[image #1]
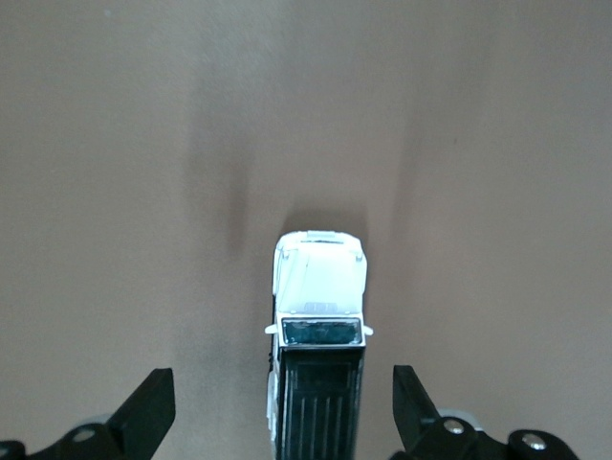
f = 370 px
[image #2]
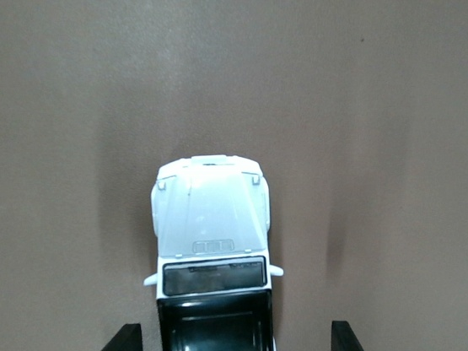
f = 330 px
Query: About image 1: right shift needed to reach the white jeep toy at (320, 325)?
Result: Yes
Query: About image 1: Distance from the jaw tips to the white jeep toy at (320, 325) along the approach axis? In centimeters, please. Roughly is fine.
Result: 3 cm
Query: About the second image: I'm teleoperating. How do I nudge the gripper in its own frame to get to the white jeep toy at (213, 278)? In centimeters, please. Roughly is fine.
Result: Left by 1 cm, up by 4 cm, back by 3 cm
